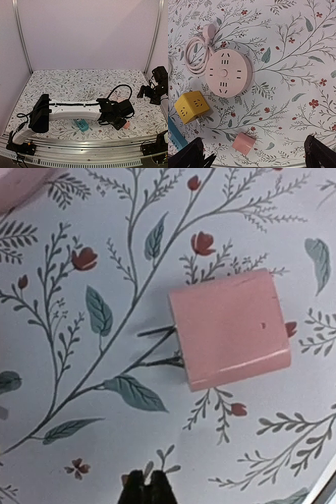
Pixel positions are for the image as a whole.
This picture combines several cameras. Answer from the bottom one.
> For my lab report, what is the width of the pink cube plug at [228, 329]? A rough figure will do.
41 millimetres
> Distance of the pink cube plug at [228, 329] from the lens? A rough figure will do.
129 millimetres
